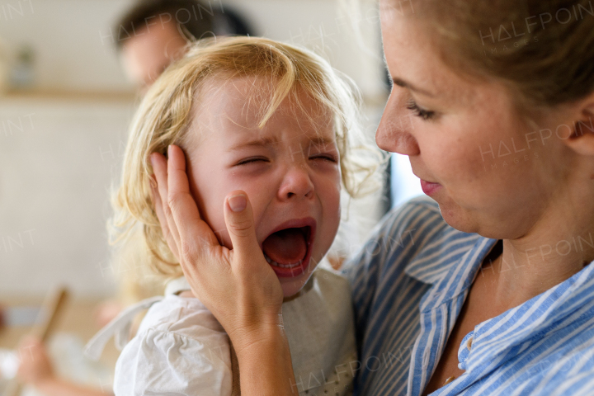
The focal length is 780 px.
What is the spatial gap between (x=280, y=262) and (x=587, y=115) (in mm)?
417

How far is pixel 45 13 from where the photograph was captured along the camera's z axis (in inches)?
129

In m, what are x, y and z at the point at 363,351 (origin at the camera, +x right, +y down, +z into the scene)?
(0.09, 0.21, 1.08)

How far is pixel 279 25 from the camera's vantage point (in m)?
3.38

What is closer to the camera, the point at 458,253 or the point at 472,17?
the point at 472,17

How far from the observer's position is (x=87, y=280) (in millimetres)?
3382

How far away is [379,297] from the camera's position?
110 centimetres

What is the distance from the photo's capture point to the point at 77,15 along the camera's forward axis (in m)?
3.28

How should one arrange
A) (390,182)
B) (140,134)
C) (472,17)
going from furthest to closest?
(390,182), (140,134), (472,17)

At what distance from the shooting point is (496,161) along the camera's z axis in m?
0.78

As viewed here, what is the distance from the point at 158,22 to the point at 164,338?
1.66 metres

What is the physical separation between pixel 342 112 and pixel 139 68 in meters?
1.41

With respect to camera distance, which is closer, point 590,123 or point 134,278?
point 590,123

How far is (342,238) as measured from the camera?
1.39 m

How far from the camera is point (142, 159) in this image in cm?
107

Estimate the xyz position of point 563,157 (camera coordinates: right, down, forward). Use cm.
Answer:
(27, -4, 79)

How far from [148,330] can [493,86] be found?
47 centimetres

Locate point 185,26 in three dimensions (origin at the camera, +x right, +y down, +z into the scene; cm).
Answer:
(-34, -52, 236)

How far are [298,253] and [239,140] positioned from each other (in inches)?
6.6

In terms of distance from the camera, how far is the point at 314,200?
986 millimetres

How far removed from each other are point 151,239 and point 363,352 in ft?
1.15

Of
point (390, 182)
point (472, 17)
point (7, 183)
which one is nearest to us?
point (472, 17)

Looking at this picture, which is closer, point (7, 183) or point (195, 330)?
point (195, 330)
